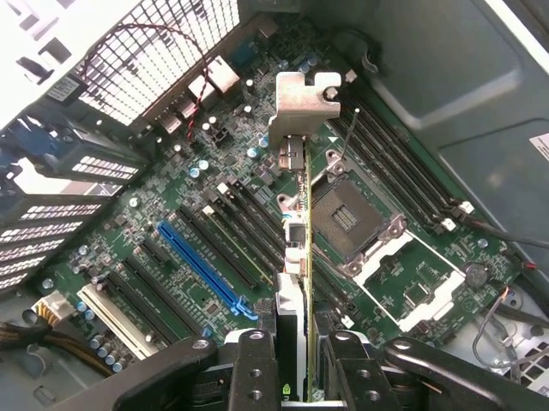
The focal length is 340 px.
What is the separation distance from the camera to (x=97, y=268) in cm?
28.3

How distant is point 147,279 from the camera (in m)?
0.282

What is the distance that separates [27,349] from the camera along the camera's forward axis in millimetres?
239

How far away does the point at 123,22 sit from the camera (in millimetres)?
159

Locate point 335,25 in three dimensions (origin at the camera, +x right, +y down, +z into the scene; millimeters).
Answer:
(48, -144, 260)

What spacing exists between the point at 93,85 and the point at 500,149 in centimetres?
24.8

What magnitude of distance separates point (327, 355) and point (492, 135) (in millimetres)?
188

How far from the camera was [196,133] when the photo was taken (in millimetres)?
280

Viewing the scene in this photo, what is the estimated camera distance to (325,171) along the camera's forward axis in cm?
28.2

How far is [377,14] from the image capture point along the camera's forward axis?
219mm

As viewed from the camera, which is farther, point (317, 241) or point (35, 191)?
point (317, 241)

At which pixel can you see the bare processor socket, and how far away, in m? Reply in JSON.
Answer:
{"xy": [356, 223], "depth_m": 0.286}

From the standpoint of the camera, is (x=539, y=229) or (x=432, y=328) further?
(x=432, y=328)

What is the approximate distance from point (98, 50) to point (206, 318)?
0.212 metres

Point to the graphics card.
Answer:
(296, 223)

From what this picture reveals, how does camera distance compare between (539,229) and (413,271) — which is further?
(413,271)

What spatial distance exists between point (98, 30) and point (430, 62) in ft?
0.619

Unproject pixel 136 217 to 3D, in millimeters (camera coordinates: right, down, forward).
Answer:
(-115, 7, 283)

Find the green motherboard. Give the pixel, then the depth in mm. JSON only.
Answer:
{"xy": [412, 283], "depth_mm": 291}

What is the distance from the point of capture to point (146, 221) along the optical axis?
0.283 meters
